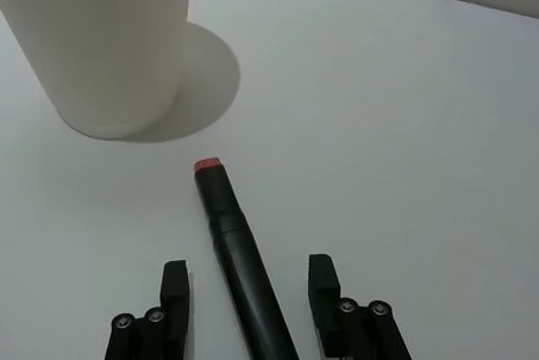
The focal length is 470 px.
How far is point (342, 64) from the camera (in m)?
0.263
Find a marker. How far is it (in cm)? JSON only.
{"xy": [263, 327], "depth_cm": 16.1}
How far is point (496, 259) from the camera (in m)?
0.198
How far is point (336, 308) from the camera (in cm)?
15.3
